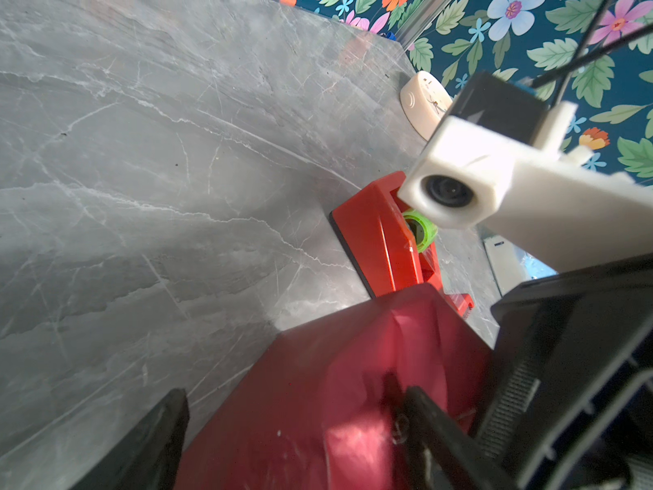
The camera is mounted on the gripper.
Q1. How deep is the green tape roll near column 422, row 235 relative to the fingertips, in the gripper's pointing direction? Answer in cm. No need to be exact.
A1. 17 cm

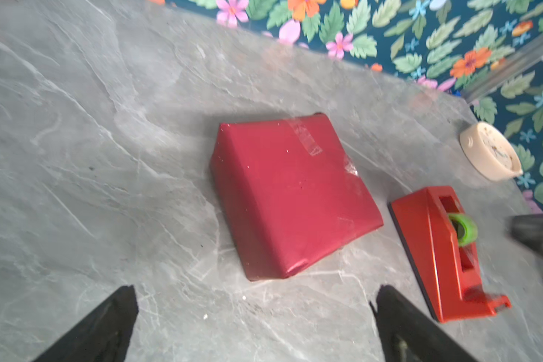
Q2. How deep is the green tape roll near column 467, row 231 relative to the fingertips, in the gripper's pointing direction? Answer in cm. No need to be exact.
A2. 17 cm

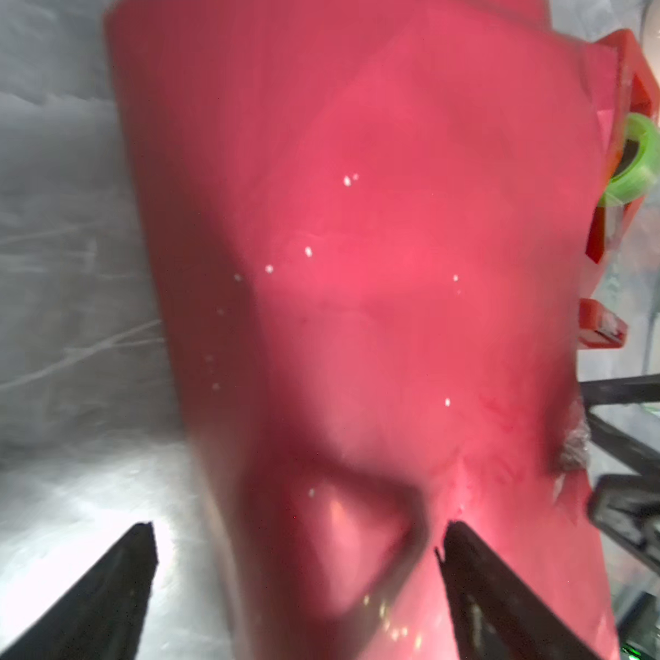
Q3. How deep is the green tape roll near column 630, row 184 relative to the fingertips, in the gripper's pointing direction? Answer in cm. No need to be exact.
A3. 13 cm

